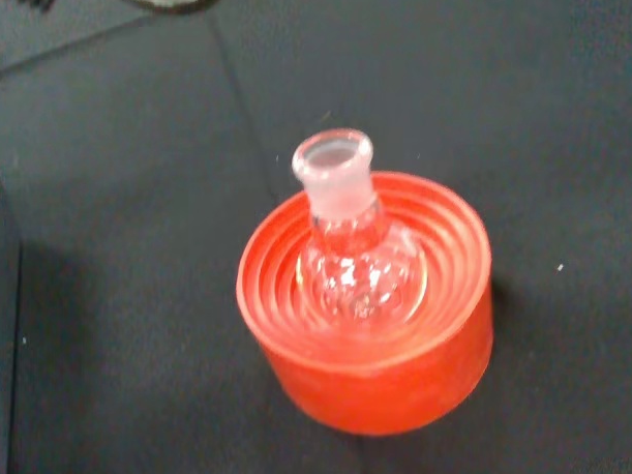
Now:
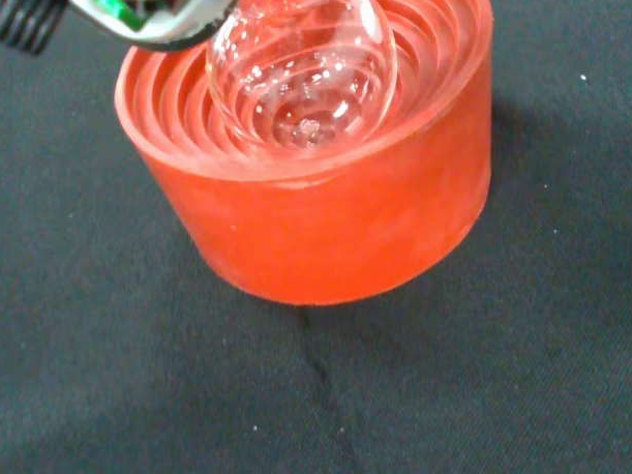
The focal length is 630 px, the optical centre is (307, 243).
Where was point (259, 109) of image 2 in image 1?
[332, 302]
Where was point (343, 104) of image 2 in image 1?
[391, 300]
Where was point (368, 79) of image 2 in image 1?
[409, 285]
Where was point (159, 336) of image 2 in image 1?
[257, 451]
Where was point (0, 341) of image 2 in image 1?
[140, 446]
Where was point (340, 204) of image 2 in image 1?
[392, 383]
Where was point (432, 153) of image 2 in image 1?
[452, 350]
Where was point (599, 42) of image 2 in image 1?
[574, 237]
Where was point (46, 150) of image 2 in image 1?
[160, 289]
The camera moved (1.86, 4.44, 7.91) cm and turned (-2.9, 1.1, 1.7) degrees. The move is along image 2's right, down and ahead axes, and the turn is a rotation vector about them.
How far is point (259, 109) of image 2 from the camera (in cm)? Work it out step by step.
In image 1: (332, 302)
Lens distortion: small
Without the rotation = (332, 302) rotated by (2.9, -1.1, -1.7) degrees = (321, 269)
Disparity in y = 269 - 109 = 160 px
Pixels from centre = 269 - 243 = 26 px
Depth = (focal length × move down - pixels from centre × move ahead) / disparity = (630 × 4.44 - 26 × 7.91) / 160 = (2797.2 - 205.66) / 160 = 2591.54 / 160 = 16.2 cm
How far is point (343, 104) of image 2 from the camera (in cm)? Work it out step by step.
In image 1: (391, 300)
Lens distortion: small
Without the rotation = (391, 300) rotated by (2.9, -1.1, -1.7) degrees = (380, 266)
Disparity in y = 266 - 104 = 162 px
Pixels from centre = 266 - 243 = 23 px
Depth = (focal length × move down - pixels from centre × move ahead) / disparity = (630 × 4.44 - 23 × 7.91) / 162 = (2797.2 - 181.93) / 162 = 2615.27 / 162 = 16.1 cm
